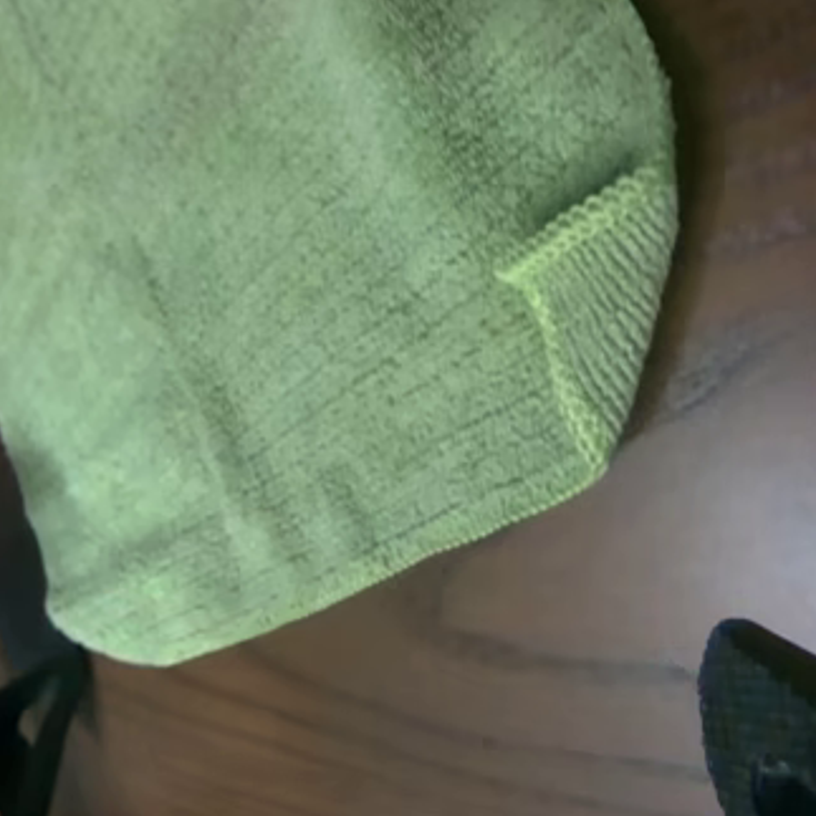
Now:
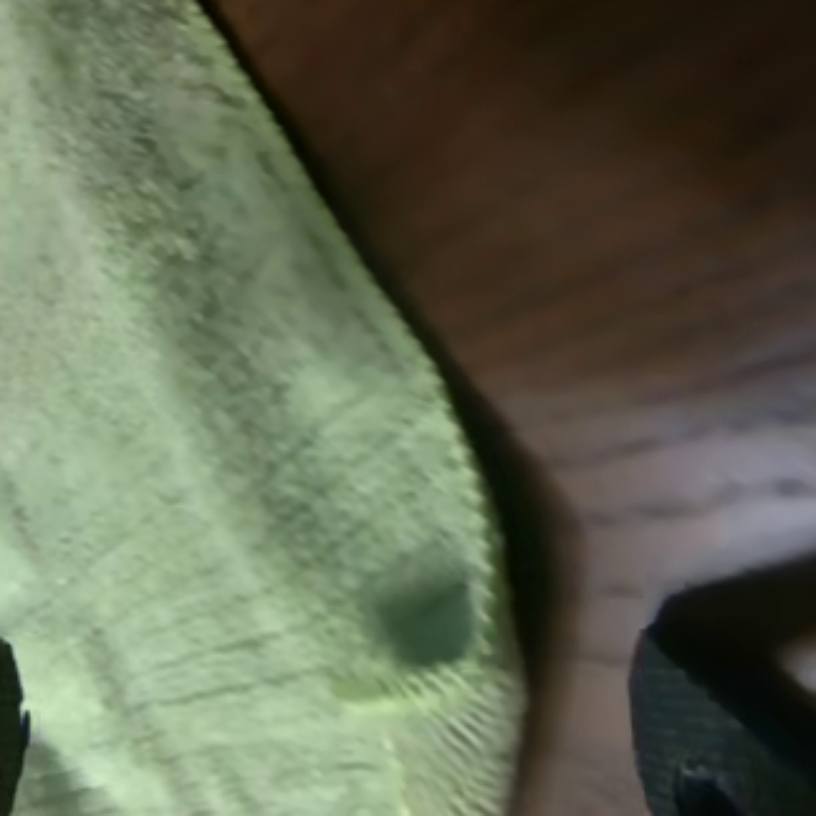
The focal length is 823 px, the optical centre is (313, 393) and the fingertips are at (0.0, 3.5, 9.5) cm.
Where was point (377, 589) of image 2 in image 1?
[536, 201]
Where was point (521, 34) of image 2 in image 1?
out of view
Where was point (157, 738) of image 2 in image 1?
[266, 486]
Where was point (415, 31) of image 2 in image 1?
out of view
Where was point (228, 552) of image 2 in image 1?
[392, 217]
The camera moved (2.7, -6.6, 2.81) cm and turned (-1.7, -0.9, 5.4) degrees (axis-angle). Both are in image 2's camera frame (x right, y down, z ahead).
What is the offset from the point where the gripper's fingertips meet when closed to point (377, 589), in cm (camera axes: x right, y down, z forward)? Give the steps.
In image 1: (536, 201)
Lens distortion: small
Without the rotation = (536, 201) rotated by (1.7, 0.9, -5.4) degrees = (531, 153)
Shift in y = 153 - 589 = -436 px
Pixels from centre = 153 - 393 = -240 px
Depth = (focal length · move down - pixels from centre · move ahead) / shift = (823 · (-6.6) - (-240) · 2.81) / (-436) = (-5431.8 - (-674.4)) / (-436) = -4757.4 / (-436) = 10.9 cm
Right of the camera = (x - centre x) · depth / focal length = (377 - 313) · 10.9 / 823 = 0.8 cm
Down from the camera = (y - centre y) · depth / focal length = (589 - 393) · 10.9 / 823 = 2.6 cm
Offset = (right, down, depth) - fingertips = (0.8, 2.6, 10.9) - (0.0, 3.5, 9.5) = (0.8, -0.9, 1.4) cm
Between the fingers? no
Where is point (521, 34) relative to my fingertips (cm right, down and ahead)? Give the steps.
In image 1: out of view, so can't triangulate
Estimated depth ≈ 7.6 cm
Right of the camera = (x - centre x) · depth / focal length = (521 - 313) · 7.6 / 823 = 1.9 cm
Down from the camera = (y - centre y) · depth / focal length = (34 - 393) · 7.6 / 823 = -3.3 cm
Offset = (right, down, depth) - fingertips = (1.9, -3.3, 7.6) - (0.0, 3.5, 9.5) = (1.9, -6.8, -1.9) cm
Between the fingers? no
